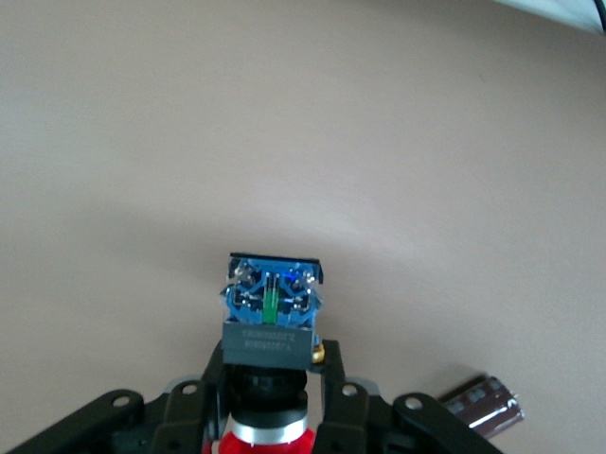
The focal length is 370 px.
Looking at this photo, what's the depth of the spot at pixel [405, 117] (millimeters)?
Roughly 256 millimeters.
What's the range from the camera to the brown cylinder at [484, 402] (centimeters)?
22.8 centimeters, roughly.
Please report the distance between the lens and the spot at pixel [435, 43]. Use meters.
Depth: 0.257 meters.
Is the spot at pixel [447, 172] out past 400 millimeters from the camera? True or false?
False.
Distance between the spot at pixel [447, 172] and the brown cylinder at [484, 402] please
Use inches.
roughly 6.0 inches
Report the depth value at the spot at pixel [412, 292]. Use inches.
The depth is 9.9 inches.
